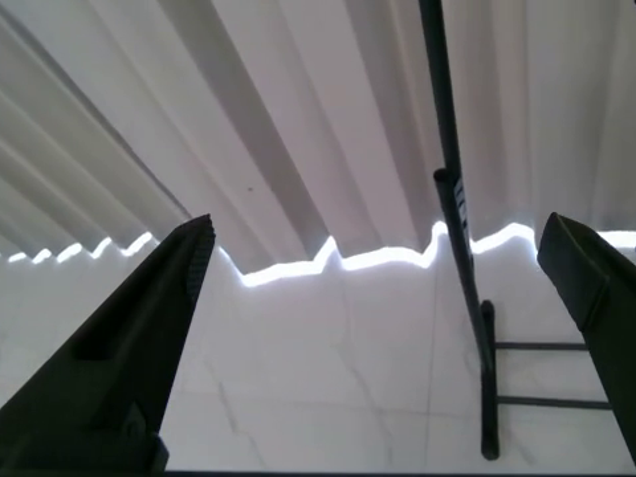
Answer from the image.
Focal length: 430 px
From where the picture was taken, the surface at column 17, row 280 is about 190.9 centimetres away.
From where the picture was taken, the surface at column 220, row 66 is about 97.5 centimetres away.
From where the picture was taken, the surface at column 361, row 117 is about 100.1 centimetres away.
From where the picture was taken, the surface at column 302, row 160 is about 117.2 centimetres away.
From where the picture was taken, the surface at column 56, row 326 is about 169.0 centimetres away.
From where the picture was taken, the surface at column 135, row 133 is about 120.2 centimetres away.
